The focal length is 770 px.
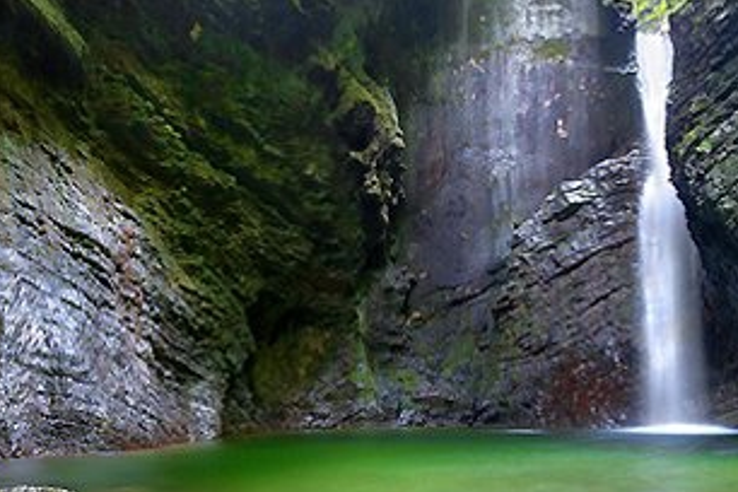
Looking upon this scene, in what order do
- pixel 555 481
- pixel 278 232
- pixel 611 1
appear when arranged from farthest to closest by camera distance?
pixel 611 1 > pixel 278 232 > pixel 555 481

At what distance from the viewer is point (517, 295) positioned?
72.8 feet

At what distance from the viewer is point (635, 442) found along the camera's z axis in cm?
1381

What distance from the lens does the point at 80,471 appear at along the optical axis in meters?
9.16

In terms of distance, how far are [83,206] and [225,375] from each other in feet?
16.1

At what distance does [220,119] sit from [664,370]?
42.3ft

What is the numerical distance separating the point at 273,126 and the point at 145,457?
10437 mm

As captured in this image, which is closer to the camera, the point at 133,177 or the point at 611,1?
the point at 133,177

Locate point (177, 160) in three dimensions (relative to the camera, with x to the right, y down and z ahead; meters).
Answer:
(-4.16, -1.82, 17.56)

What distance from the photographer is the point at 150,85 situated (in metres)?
17.5

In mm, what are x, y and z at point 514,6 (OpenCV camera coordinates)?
(4968, -7991, 26593)

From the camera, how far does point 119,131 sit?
16544 millimetres

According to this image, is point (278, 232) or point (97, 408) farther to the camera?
point (278, 232)

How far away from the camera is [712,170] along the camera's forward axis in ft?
55.0

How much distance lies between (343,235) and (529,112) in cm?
813

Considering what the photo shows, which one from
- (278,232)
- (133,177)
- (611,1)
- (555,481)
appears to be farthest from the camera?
(611,1)

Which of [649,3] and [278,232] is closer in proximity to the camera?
[278,232]

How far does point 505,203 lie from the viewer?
2407 centimetres

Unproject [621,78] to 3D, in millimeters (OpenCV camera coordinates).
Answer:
(8163, -5352, 25001)

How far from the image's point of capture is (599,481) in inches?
327

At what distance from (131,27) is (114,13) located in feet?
1.52

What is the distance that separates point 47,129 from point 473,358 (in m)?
12.5

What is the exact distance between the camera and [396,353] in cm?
2205
